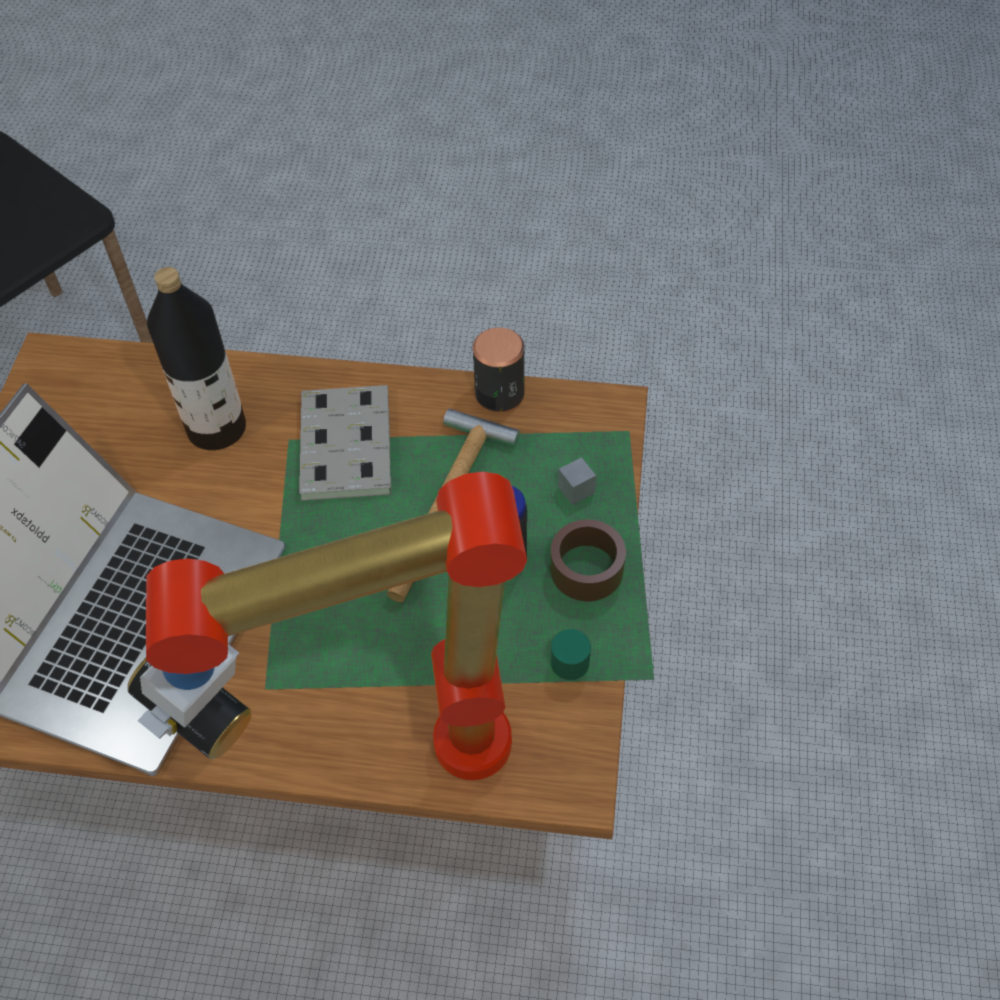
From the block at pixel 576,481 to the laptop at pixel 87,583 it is 2 feet.
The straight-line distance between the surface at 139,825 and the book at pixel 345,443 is 3 feet.
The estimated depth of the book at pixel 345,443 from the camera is 6 feet.
